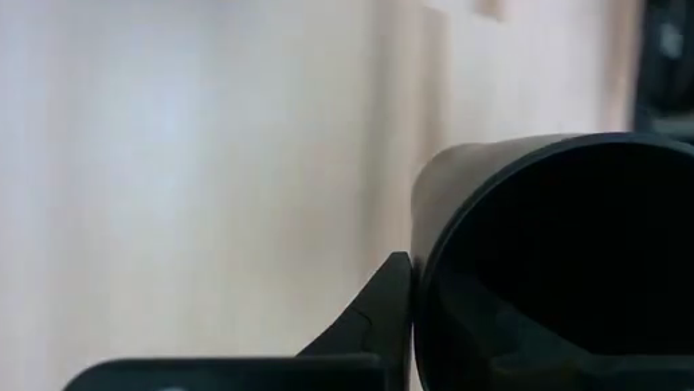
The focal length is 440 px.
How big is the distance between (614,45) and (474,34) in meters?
0.100

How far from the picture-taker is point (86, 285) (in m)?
0.245

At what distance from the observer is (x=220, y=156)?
0.252 m

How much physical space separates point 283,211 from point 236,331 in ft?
0.250

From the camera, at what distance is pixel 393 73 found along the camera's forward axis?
0.261 metres

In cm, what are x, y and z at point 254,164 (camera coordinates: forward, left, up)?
(25.5, 5.3, 1.8)

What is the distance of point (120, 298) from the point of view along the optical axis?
25.0 centimetres

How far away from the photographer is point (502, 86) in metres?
0.270

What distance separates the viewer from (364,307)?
0.074 metres

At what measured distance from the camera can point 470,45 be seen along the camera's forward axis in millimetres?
266

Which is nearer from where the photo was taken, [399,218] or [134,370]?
[134,370]

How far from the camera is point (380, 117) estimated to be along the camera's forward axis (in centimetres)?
26.2

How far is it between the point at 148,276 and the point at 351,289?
117 millimetres

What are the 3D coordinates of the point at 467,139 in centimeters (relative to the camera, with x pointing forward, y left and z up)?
(27.0, -7.6, 3.6)

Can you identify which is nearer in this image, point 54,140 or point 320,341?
point 320,341

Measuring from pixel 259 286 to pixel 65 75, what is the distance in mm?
152

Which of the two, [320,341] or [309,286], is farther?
[309,286]

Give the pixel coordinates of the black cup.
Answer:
(604, 278)
